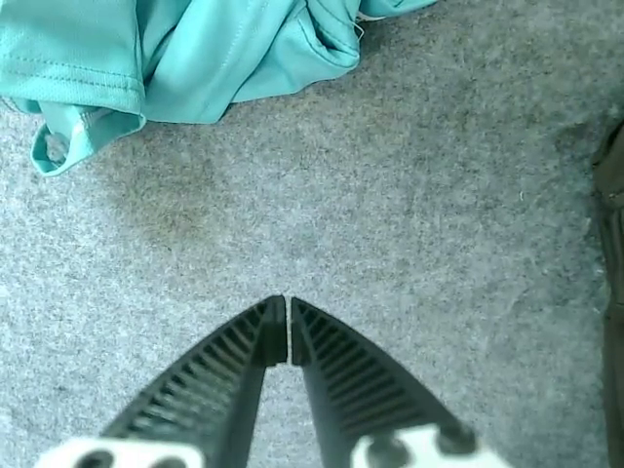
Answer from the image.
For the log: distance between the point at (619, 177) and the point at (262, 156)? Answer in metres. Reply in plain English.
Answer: Straight-line distance, the point at (619, 177) to the point at (262, 156): 0.192m.
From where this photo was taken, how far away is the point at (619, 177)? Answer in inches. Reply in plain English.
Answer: Relative to the camera, the point at (619, 177) sits at a depth of 9.0in.
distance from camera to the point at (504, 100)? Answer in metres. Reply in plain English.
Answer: In camera coordinates, the point at (504, 100) has a depth of 0.235m.
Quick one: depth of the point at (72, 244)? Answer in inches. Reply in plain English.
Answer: Along the camera's viewing axis, the point at (72, 244) is 11.5in out.
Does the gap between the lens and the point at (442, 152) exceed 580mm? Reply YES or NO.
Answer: NO
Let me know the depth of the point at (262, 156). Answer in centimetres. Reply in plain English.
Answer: The point at (262, 156) lies at roughly 26.2cm from the camera.
